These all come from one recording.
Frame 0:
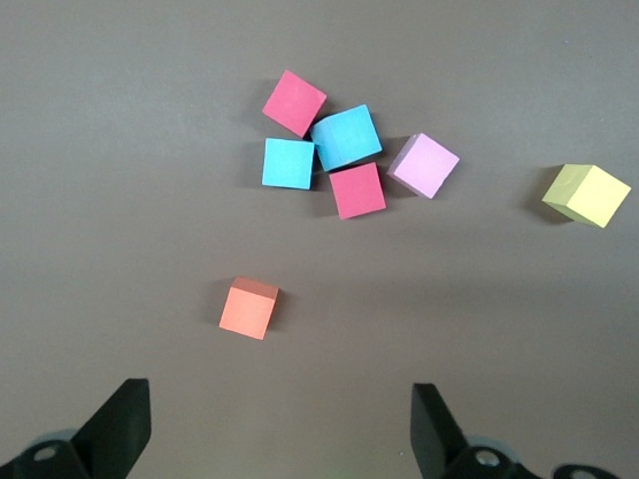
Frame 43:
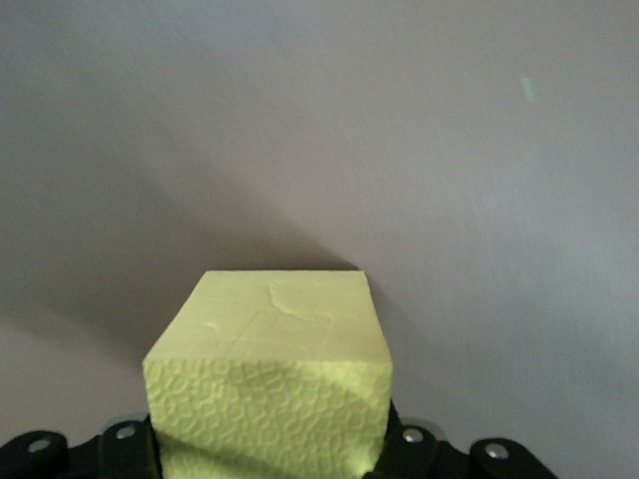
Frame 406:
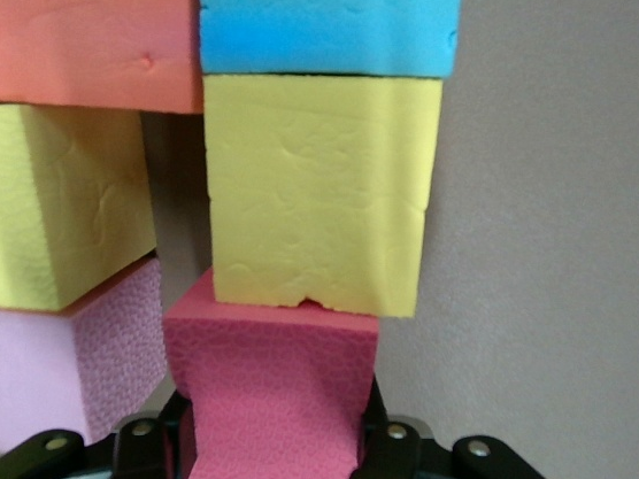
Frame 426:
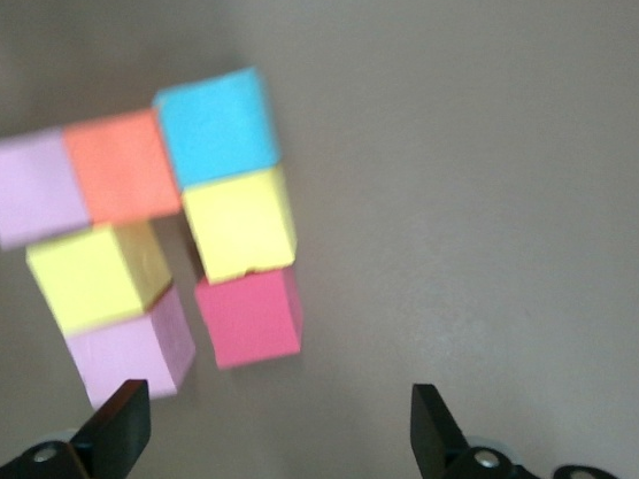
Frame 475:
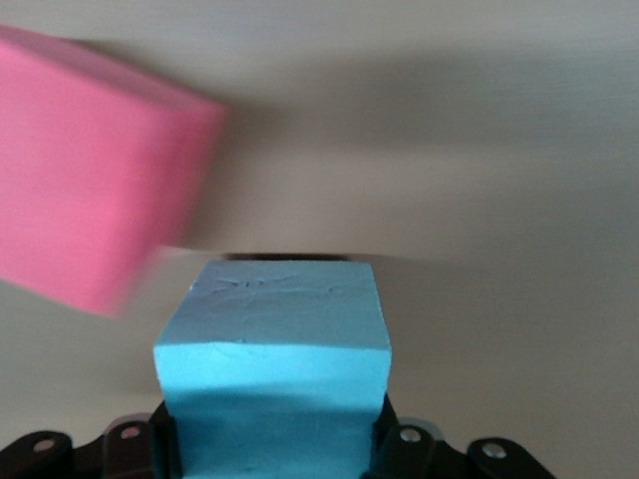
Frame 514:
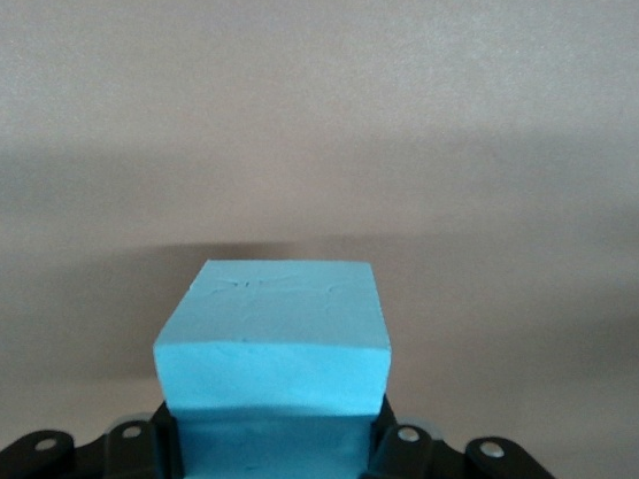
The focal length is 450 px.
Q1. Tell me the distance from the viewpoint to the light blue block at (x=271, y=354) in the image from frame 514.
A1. 111 mm

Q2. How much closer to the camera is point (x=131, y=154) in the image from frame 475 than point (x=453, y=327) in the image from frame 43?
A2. 67 mm

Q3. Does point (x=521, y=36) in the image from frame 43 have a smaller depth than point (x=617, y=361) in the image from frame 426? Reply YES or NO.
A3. YES

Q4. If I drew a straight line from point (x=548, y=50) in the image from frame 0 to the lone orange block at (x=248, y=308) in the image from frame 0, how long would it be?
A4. 531 mm

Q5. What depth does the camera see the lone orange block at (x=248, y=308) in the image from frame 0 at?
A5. 594 mm

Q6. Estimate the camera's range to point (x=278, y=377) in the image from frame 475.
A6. 115 mm

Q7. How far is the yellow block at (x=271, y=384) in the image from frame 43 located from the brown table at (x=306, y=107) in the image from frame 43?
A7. 93 mm

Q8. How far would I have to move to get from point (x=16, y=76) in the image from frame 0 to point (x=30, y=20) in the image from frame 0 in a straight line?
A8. 76 mm

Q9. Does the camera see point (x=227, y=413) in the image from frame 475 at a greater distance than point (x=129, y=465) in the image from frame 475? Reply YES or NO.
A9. YES

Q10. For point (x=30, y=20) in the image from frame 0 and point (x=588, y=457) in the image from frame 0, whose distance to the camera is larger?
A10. point (x=588, y=457) in the image from frame 0

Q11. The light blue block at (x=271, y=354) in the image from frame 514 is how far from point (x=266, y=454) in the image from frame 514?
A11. 32 mm

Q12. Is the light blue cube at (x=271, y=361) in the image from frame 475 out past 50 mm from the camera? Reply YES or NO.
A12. YES

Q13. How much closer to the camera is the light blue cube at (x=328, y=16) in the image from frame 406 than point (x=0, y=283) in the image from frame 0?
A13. 538 mm

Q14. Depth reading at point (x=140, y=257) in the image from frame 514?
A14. 221 mm

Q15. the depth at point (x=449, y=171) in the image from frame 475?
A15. 168 mm

